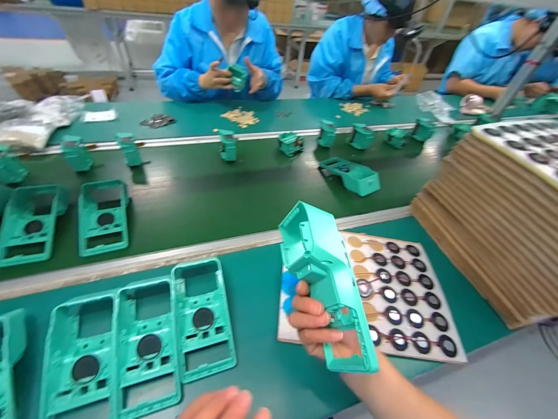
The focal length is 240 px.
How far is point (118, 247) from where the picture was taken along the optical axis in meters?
0.49

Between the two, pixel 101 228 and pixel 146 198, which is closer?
pixel 101 228

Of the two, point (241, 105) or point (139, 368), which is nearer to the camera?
point (139, 368)

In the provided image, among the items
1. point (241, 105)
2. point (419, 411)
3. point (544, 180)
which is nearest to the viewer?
point (419, 411)

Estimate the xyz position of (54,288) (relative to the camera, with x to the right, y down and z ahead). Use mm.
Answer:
(-396, 139, 426)

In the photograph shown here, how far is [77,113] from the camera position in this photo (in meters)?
0.81

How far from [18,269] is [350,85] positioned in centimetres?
132.8

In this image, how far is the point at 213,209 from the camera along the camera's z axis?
683mm

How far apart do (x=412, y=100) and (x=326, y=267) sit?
1223 mm

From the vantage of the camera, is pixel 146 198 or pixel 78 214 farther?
pixel 146 198

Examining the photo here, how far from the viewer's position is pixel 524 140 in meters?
0.44

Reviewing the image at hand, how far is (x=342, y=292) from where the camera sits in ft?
0.84

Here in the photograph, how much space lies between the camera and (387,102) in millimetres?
1178

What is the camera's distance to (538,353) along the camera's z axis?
132.9 cm

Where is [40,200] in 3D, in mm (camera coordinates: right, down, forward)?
(-562, -22, 569)

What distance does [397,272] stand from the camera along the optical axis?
0.50 metres

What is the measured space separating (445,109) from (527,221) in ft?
3.26

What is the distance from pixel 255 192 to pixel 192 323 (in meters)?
0.42

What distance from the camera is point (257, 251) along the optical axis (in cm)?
52.3

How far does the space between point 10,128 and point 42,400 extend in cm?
74.4

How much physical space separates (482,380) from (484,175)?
2157 millimetres

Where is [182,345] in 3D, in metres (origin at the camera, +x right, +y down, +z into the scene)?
(-0.147, 0.207, 0.368)

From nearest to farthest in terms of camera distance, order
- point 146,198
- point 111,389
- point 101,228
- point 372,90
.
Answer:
point 111,389, point 101,228, point 146,198, point 372,90
